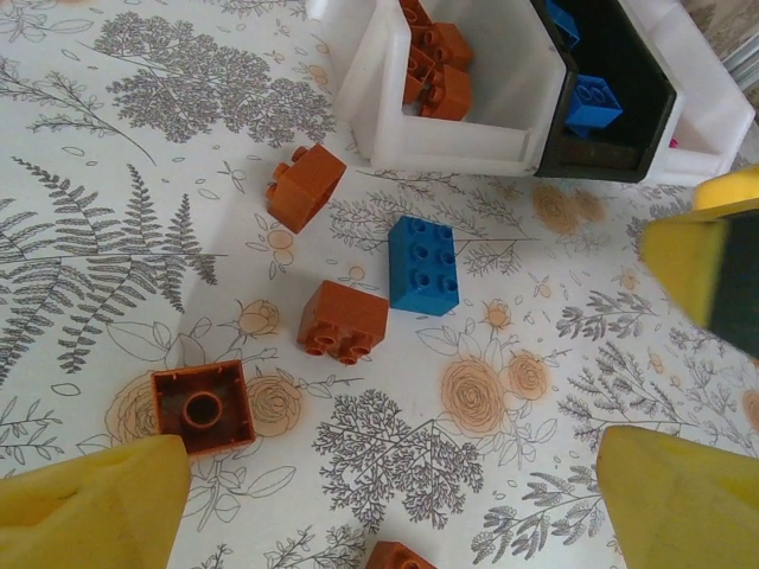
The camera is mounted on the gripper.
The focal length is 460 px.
Ranked by vertical place in the image, with rank 1 nearest the top edge, which of the orange brick at (x=446, y=101) or the blue brick at (x=422, y=257) has the higher-numbered rank? Format: JSON
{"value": "the blue brick"}

Scanning the image right to left, which of the blue brick at (x=422, y=257) or the small reddish-brown plastic brick at (x=304, y=186) would the arm reach last? Format: JSON
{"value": "the small reddish-brown plastic brick"}

Which way in the image should the small reddish-brown plastic brick at (x=304, y=186) be dragged so it ends up nearer the blue brick at (x=422, y=257), right or left? Format: JSON
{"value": "right"}

